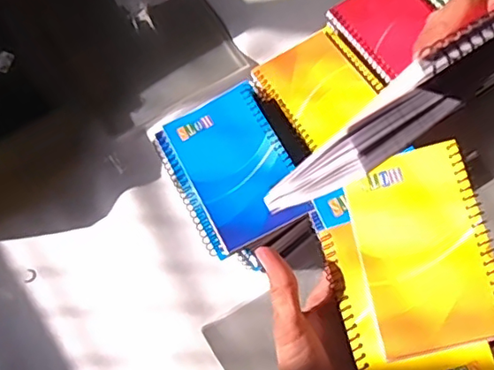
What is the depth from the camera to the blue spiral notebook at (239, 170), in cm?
46.0
